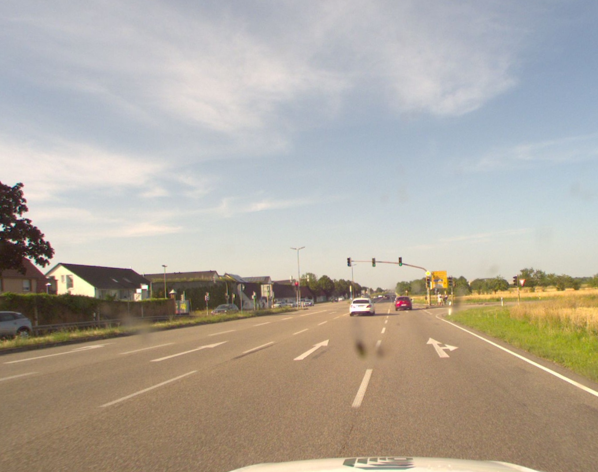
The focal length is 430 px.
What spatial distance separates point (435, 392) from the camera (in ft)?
20.0

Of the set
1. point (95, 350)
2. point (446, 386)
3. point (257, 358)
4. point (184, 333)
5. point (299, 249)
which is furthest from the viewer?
point (299, 249)

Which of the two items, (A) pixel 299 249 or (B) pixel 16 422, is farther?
(A) pixel 299 249

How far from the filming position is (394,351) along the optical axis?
11.0 meters

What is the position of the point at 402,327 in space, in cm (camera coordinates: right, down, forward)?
(482, 416, 1885)

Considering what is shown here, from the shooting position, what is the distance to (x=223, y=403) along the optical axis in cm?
626

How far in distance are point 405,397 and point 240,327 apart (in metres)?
17.9

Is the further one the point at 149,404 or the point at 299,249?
the point at 299,249

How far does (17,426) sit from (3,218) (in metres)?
33.3

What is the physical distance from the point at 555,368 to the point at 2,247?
117 feet

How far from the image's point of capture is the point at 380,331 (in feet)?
57.6

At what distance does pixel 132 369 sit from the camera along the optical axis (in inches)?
402

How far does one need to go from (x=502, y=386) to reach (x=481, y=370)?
1.43m

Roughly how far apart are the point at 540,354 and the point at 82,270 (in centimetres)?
8947

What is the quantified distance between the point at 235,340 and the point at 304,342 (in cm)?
281

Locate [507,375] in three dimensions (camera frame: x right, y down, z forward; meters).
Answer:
(3.80, 2.47, 7.01)

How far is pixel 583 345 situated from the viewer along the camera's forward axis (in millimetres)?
9172

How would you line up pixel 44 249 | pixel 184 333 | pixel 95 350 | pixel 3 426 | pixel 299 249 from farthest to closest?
1. pixel 299 249
2. pixel 44 249
3. pixel 184 333
4. pixel 95 350
5. pixel 3 426

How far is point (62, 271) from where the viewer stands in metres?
82.9

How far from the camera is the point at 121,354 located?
43.5ft

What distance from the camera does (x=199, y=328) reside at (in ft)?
78.8

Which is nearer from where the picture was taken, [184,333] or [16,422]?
[16,422]

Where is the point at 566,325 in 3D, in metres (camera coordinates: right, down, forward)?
(9.37, 3.00, 13.38)
